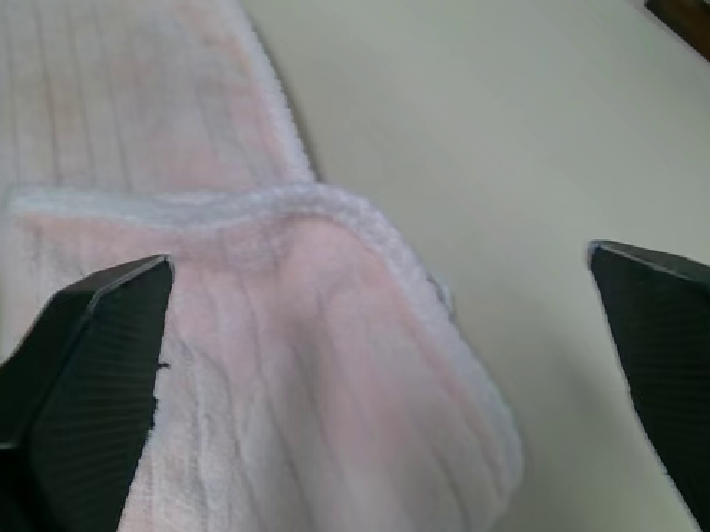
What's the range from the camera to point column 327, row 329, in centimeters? 18.8 cm
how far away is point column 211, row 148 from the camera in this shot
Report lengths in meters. 0.225 m
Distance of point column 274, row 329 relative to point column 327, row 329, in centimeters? 1.8 cm
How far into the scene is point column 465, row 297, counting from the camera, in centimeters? 20.9 cm
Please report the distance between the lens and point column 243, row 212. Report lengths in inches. 7.4 in
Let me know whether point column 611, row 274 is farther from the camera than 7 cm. Yes
